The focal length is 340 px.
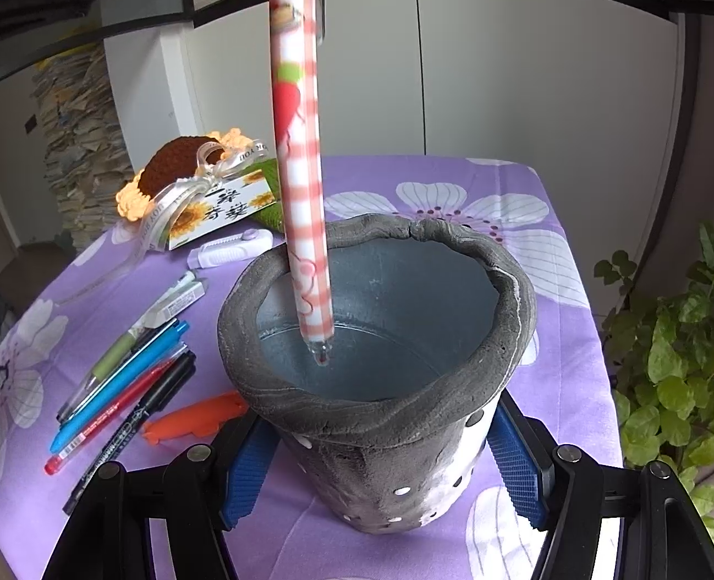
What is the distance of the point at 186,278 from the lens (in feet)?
0.814

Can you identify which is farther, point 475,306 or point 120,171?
point 120,171

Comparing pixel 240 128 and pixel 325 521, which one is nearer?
pixel 325 521

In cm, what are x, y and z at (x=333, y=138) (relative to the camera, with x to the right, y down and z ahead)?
(-5.4, -31.3, 65.6)

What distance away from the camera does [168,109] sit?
2.025ft

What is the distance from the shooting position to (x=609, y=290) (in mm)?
682

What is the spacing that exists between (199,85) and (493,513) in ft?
2.895

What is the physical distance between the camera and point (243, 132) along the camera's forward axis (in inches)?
27.23

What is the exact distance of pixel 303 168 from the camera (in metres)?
0.072

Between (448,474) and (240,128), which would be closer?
(448,474)

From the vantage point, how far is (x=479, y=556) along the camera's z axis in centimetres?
9.4

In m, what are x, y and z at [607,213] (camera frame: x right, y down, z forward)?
(0.533, -0.170, 0.570)

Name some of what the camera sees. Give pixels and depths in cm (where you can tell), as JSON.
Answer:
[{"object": "orange clip", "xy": [196, 419], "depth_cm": 15.3}, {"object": "eraser box", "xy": [176, 300], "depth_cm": 22.3}, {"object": "grey pen pot", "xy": [383, 361]}, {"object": "white correction tape", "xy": [231, 251], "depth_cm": 27.3}]

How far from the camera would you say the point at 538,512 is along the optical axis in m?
0.059

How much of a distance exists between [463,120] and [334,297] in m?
0.587

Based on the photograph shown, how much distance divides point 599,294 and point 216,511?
0.910 meters

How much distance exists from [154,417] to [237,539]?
3.56 inches

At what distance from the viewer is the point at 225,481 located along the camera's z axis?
6.8 centimetres
